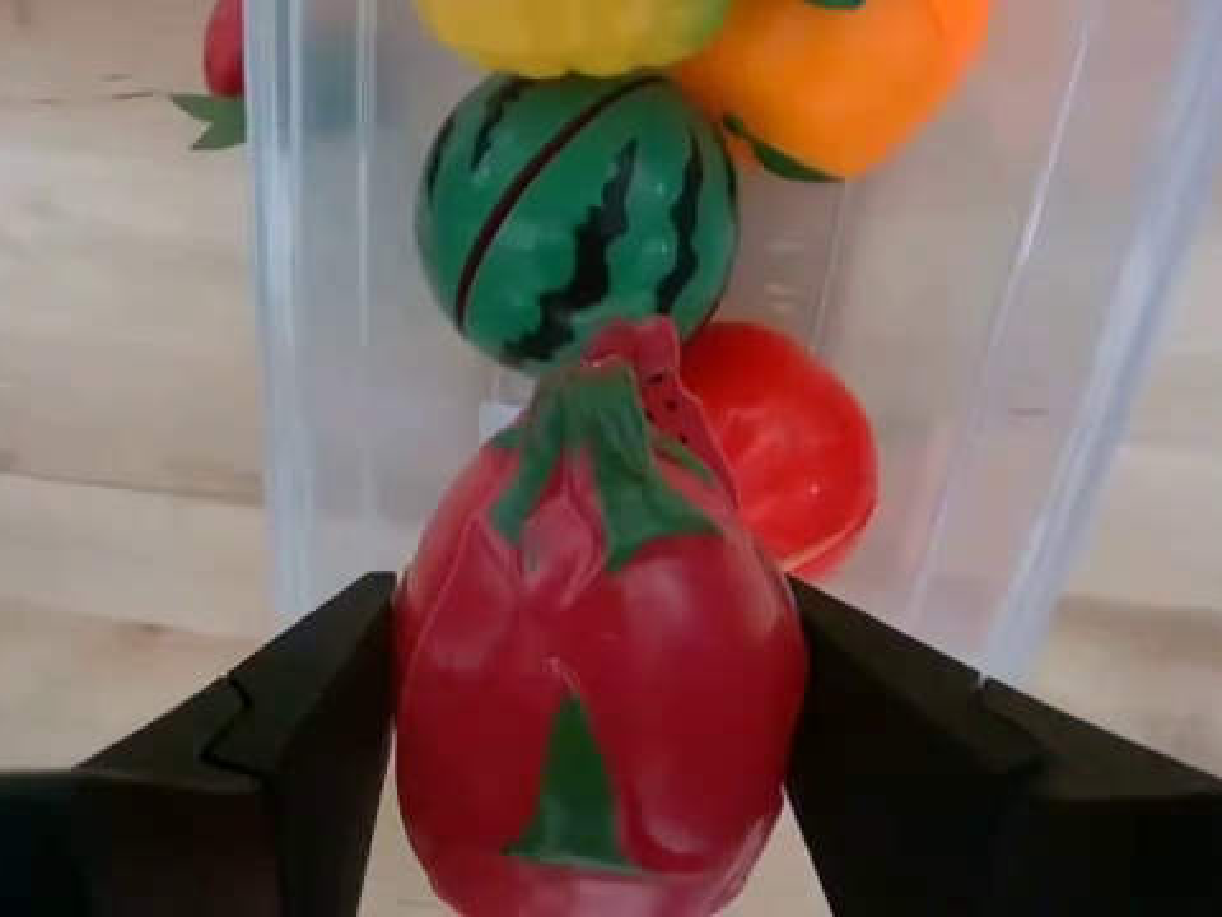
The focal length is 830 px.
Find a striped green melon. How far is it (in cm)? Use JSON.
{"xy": [579, 220], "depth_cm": 12.5}
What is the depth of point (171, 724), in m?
0.065
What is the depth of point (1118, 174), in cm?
17.2
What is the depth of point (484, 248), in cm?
13.0
